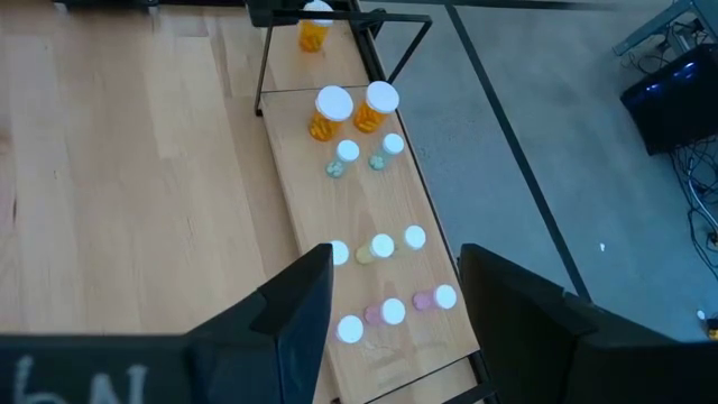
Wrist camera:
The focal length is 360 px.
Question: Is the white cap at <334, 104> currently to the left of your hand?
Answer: Yes

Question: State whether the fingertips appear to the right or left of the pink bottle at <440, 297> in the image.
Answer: Left

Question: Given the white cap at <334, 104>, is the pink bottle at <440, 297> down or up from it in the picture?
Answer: Down

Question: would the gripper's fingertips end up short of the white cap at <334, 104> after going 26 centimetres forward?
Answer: Yes

